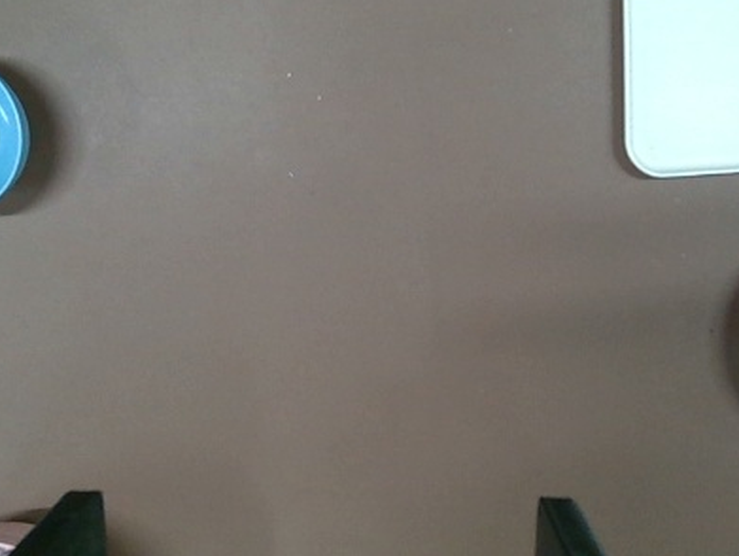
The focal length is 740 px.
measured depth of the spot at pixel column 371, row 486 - 69 cm
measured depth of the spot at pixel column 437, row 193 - 65 cm
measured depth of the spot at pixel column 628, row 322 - 67 cm
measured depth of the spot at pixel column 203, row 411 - 68 cm
